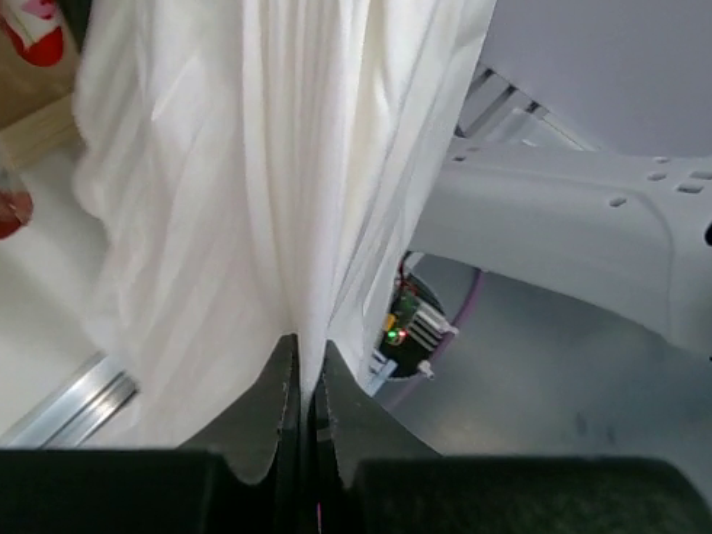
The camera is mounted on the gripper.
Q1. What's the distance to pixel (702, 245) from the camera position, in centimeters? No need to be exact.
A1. ~20 cm

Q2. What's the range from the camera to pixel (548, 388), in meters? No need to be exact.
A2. ~0.47 m

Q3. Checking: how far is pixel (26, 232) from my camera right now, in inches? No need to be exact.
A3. ~16 in

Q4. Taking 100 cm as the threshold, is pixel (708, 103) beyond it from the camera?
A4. No

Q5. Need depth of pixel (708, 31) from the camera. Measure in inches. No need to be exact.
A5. ~18 in

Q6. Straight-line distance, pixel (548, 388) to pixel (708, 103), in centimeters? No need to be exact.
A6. ~28 cm

